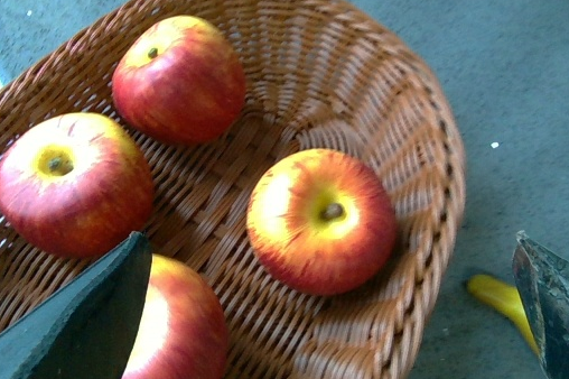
Operator: Distance of the apple basket at 336,82 from the gripper fingertips, in millimeters?
Robot: approx 227 mm
